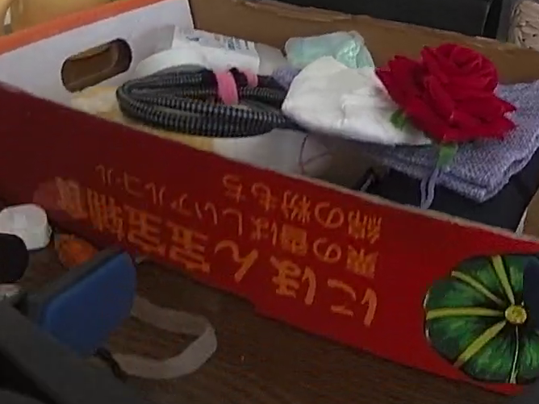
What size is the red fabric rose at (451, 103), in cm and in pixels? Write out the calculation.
Real size ≈ 4.2 cm
Edges: (425, 48), (469, 140)
Apparent size = √((469 − 425)² + (140 − 48)²) = 102 px
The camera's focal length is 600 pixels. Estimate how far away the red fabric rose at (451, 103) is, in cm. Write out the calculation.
Depth = focal length × real size ÷ apparent size = 600 × 4.2 ÷ 102 = 24.7 cm
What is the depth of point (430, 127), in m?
0.239
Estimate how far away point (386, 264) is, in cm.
19.3
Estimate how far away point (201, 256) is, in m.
0.227
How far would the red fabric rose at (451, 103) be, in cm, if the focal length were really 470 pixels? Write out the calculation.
Depth = focal length × real size ÷ apparent size = 470 × 4.2 ÷ 102 = 19.4 cm
